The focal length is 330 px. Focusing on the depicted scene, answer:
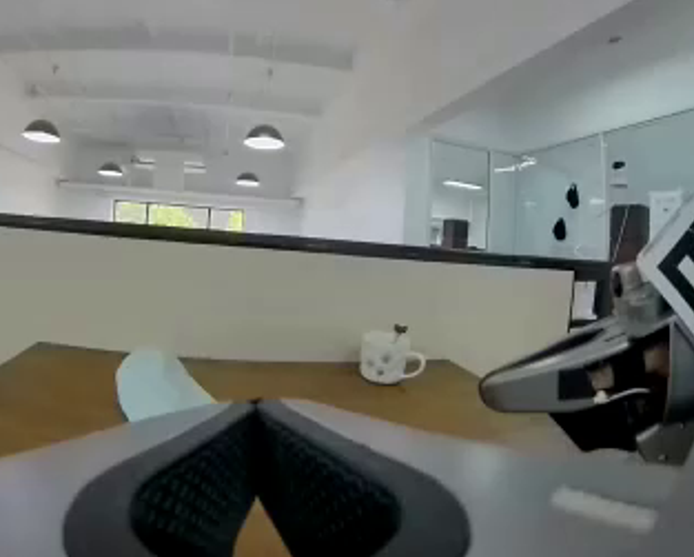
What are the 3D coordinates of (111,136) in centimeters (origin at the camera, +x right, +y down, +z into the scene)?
(-378.5, -233.3, 427.7)

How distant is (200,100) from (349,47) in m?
2.33

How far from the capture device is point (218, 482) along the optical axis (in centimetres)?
8.0

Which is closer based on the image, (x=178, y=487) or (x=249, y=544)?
(x=178, y=487)

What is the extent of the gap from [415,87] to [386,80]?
629 millimetres

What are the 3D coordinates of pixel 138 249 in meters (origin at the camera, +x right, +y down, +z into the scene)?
(-0.434, -0.054, 0.610)

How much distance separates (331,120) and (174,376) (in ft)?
17.43

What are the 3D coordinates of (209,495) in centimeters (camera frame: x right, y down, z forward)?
(-3.3, 5.8, 7.6)

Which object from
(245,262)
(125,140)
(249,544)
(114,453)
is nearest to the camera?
(114,453)

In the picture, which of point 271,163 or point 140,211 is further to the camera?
point 271,163

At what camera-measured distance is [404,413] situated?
58.4 cm

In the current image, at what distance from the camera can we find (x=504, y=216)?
15.382ft

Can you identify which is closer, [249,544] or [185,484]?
[185,484]

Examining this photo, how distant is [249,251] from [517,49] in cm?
259.3

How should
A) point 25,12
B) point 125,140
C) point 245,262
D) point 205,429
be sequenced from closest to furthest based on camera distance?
1. point 205,429
2. point 245,262
3. point 25,12
4. point 125,140

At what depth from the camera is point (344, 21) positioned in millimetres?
3346

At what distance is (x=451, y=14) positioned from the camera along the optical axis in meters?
2.56

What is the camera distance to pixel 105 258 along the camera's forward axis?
58.3 centimetres

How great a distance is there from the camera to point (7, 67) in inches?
98.09

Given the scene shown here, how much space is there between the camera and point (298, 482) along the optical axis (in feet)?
0.28

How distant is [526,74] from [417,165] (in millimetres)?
1839

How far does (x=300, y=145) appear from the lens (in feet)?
18.01

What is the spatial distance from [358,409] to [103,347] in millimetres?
543
